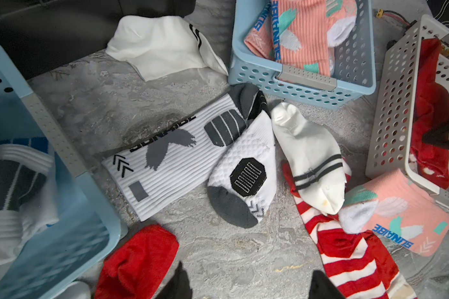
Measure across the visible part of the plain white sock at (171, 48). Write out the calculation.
Physical size ≈ 13.7 cm
Endpoints: (106, 48), (212, 48)
Size in the image = 212 − 106 = 106 px
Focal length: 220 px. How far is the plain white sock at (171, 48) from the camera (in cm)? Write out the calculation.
Distance from the camera = focal length × physical size ÷ size in the image = 220 × 13.7 ÷ 106 = 28.4 cm
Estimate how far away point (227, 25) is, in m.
0.35
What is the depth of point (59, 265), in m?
0.23
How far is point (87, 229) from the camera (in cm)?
24.2
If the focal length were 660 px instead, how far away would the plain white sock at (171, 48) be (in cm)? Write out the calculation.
Distance from the camera = focal length × physical size ÷ size in the image = 660 × 13.7 ÷ 106 = 85.3 cm
